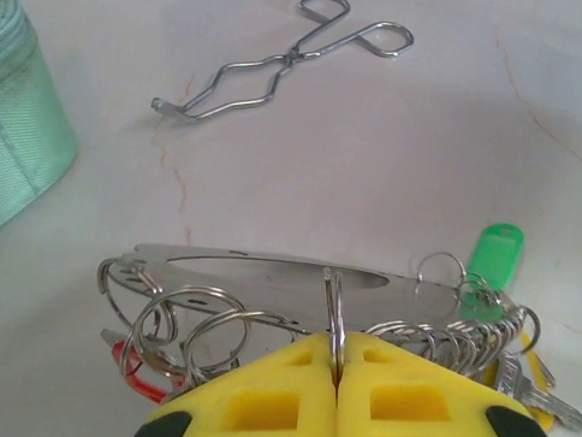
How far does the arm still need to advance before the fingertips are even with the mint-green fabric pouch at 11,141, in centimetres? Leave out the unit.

13.3

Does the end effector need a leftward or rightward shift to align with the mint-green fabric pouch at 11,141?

left

